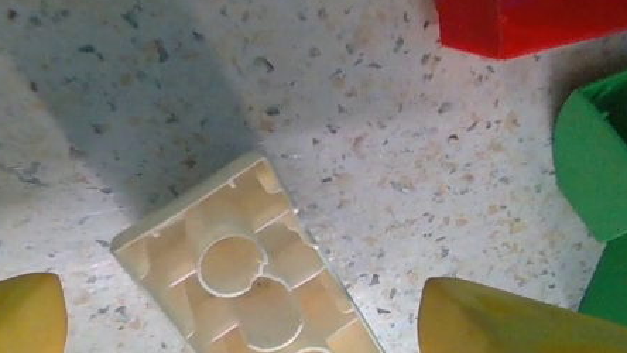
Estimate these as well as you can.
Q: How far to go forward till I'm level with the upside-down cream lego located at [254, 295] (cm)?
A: 1
